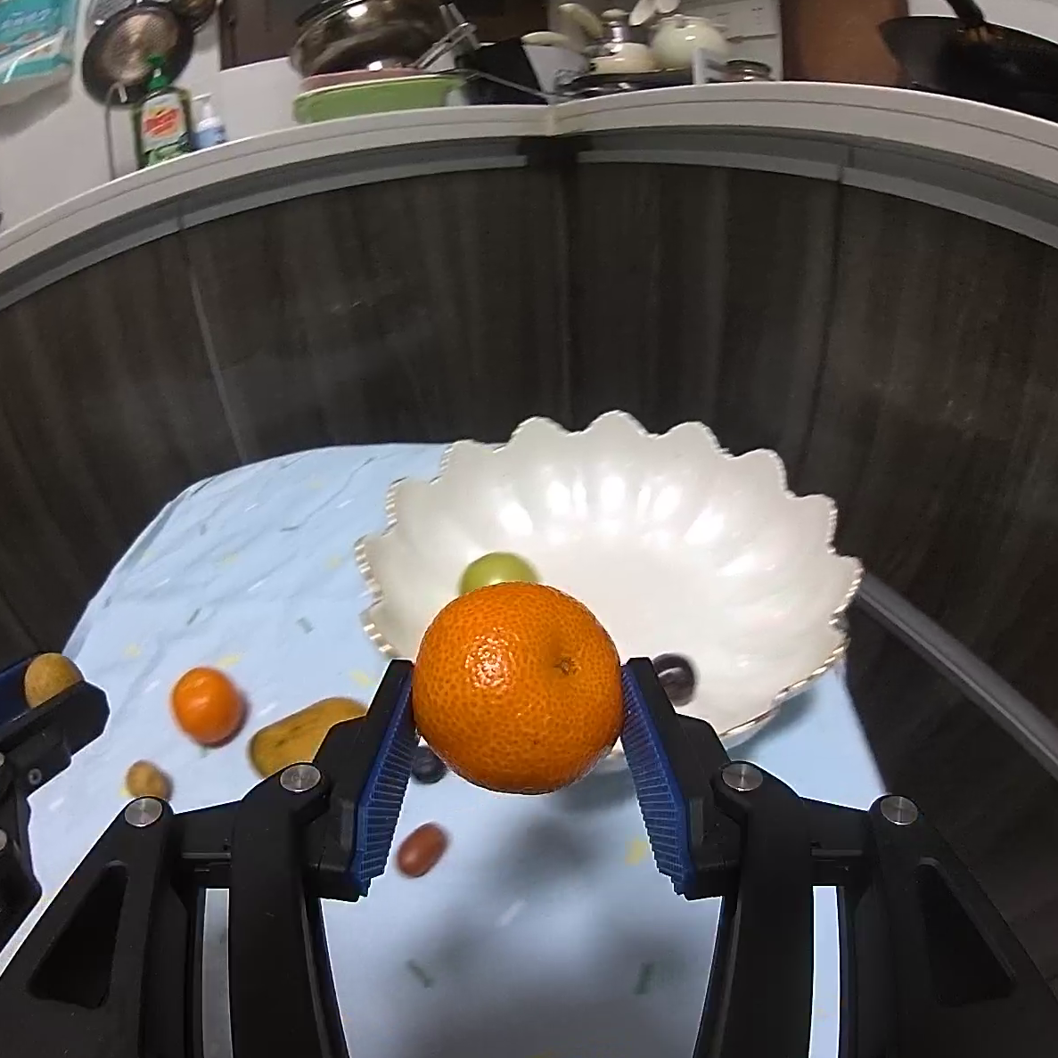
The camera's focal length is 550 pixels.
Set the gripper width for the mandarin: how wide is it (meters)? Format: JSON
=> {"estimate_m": 0.045}
